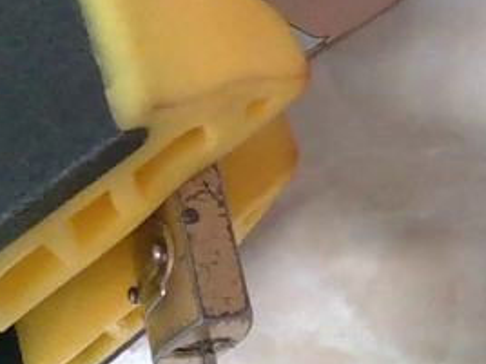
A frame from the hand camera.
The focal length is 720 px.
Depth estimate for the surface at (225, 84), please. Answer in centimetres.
9.1 centimetres

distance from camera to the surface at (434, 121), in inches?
5.6 inches

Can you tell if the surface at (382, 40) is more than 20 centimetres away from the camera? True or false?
false

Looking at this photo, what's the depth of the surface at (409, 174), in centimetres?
14.3 centimetres

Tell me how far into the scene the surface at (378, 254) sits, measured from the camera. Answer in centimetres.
14.4 centimetres

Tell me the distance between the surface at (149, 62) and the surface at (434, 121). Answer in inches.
3.0 inches

